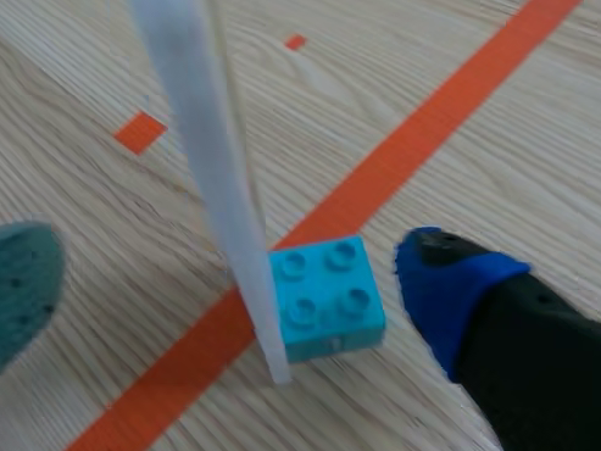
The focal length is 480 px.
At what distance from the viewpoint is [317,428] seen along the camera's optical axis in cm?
14.6

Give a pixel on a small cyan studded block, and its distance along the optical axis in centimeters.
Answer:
(327, 293), 14.2 centimeters

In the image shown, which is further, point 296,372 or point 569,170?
point 569,170

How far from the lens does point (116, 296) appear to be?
176 millimetres

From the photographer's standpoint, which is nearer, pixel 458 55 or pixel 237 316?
pixel 237 316

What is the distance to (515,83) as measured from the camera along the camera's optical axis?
0.21 m

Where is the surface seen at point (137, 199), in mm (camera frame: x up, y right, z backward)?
(11, -69, -199)

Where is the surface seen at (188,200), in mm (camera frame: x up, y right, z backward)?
(10, -47, -196)

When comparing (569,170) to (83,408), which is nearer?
(83,408)

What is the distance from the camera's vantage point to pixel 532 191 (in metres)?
0.18

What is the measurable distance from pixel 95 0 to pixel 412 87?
20.0 centimetres

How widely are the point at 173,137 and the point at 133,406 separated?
11.8 centimetres

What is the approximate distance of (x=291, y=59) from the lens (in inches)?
9.28

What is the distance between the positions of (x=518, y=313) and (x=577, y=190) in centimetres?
12.2

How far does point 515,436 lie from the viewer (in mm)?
84

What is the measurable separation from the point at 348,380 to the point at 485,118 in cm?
12.4

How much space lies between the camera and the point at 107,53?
9.99 inches

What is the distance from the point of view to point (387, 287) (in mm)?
169
